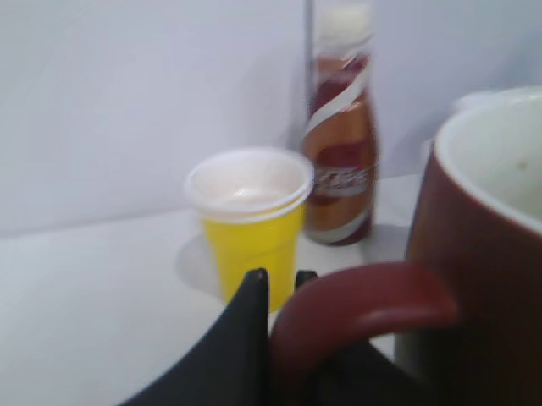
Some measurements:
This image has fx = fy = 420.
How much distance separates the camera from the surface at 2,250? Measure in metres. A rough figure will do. Approximately 0.33 m.
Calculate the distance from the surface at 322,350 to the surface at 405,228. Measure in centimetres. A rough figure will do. Approximately 27 cm.
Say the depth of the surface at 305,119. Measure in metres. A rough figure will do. Approximately 0.35 m.
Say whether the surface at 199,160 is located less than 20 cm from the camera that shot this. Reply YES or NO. NO.
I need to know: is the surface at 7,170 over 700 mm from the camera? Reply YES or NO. NO.
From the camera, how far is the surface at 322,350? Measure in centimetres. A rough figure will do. Approximately 7 cm.
